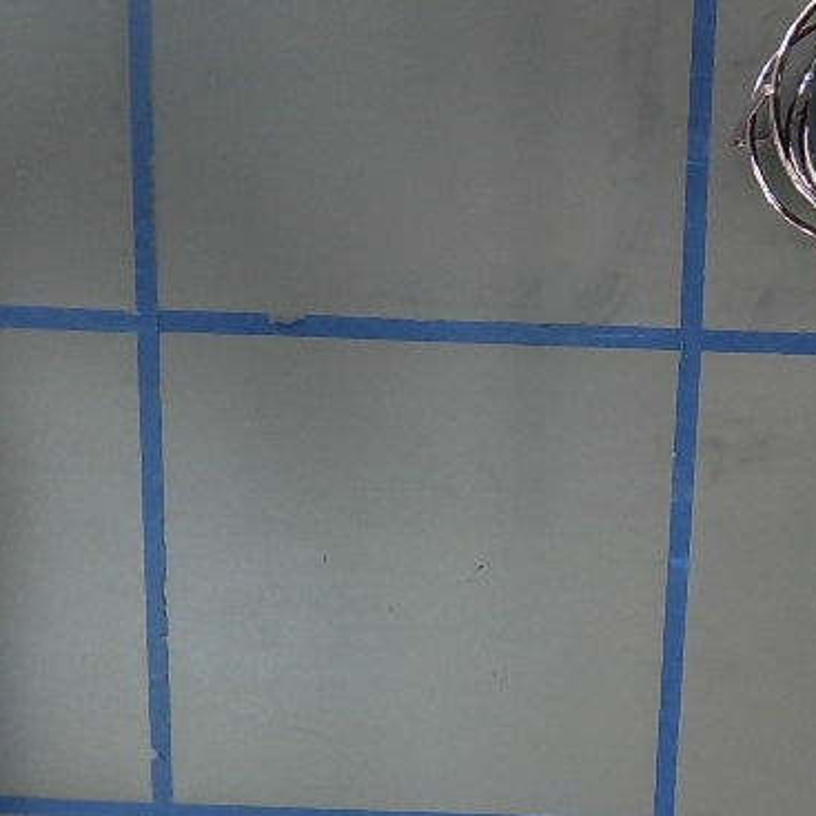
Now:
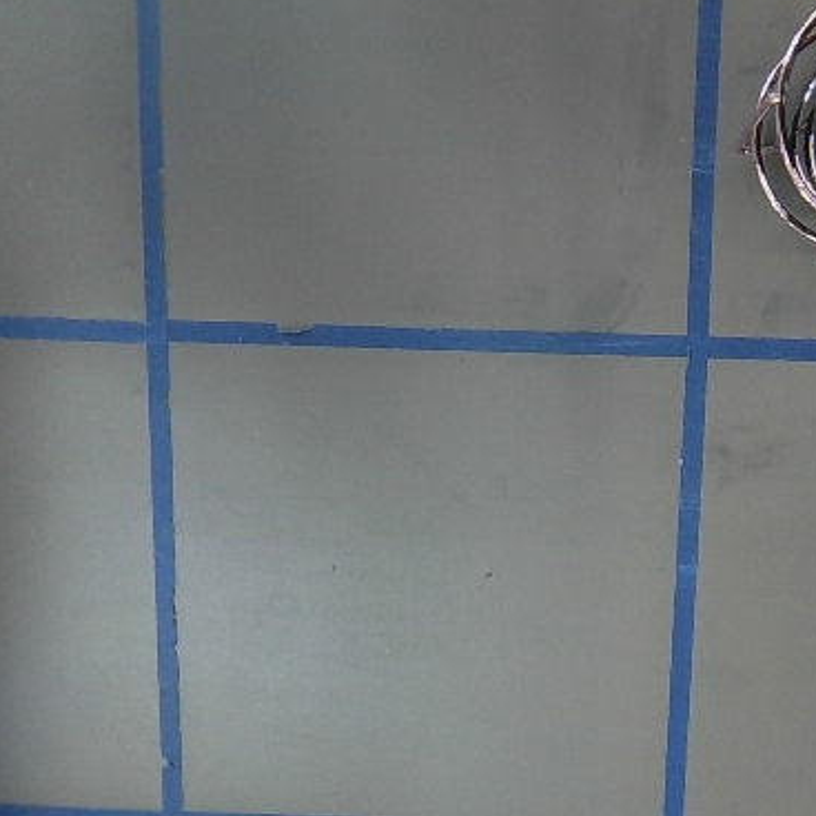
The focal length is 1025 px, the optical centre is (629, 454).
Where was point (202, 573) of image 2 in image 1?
[192, 564]
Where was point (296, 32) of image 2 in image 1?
[287, 20]
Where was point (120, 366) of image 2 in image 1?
[111, 356]
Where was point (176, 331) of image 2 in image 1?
[167, 321]
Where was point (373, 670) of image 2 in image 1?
[364, 663]
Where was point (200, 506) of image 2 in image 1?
[190, 497]
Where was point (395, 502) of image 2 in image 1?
[387, 494]
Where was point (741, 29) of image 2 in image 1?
[736, 21]
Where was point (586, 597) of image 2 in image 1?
[578, 590]
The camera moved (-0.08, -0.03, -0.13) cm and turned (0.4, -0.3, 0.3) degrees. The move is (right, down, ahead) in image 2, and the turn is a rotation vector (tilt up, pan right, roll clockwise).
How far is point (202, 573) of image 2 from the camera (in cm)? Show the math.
In image 1: (192, 564)
Lens distortion: small
With the camera's turn undone = (192, 564) rotated by (-0.4, 0.3, -0.3) degrees = (199, 573)
Disparity in x = 199 - 202 = -3 px, too small to triangulate
Depth by eye ≈ 48.3 cm
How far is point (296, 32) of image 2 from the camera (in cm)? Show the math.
In image 1: (287, 20)
Lens distortion: small
With the camera's turn undone = (287, 20) rotated by (-0.4, 0.3, -0.3) degrees = (292, 31)
Disparity in x = 292 - 296 = -4 px, too small to triangulate
Depth by eye ≈ 44.3 cm
